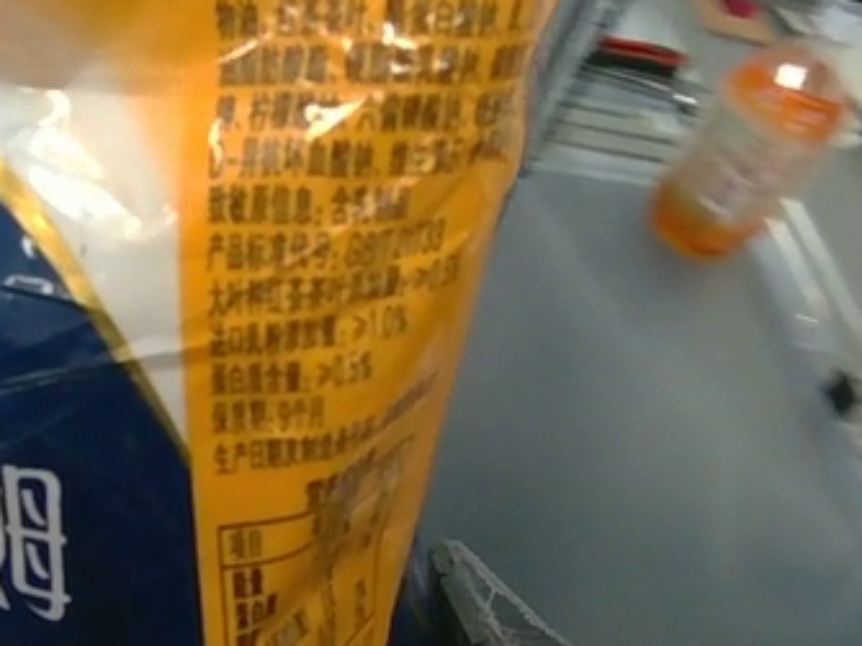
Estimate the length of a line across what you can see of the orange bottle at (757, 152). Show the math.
Actual size ≈ 8.4 cm
Edges: (707, 119), (804, 184)
Size in the image = √((804 - 707)² + (184 - 119)²) = 117 px
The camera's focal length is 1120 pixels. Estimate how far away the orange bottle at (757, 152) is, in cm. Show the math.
Depth = focal length · actual size / size in the image = 1120 · 8.4 / 117 = 80.4 cm
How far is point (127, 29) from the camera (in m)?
0.061
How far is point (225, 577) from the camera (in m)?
0.073
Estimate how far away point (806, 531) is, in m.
0.726
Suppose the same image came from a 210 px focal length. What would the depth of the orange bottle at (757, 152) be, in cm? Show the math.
Depth = focal length · actual size / size in the image = 210 · 8.4 / 117 = 15.1 cm
